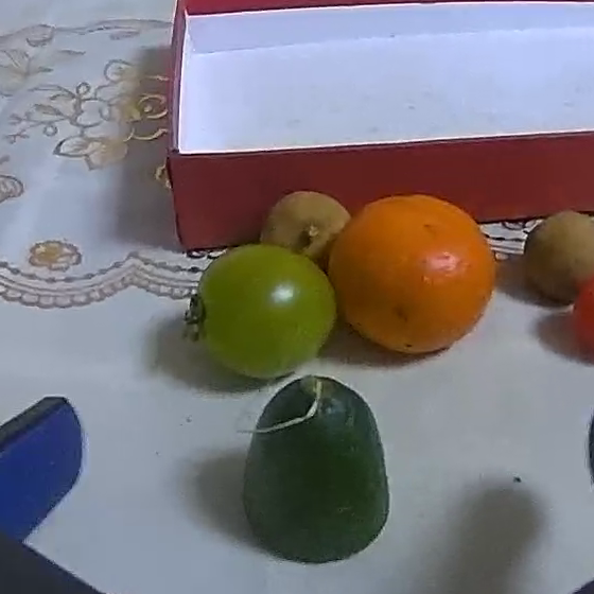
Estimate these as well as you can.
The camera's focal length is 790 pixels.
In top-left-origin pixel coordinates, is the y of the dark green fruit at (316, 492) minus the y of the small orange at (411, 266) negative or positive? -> positive
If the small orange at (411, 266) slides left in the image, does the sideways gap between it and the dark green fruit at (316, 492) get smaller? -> yes
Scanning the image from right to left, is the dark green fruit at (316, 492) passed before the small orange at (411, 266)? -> no
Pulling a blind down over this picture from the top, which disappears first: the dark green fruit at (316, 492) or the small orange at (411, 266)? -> the small orange
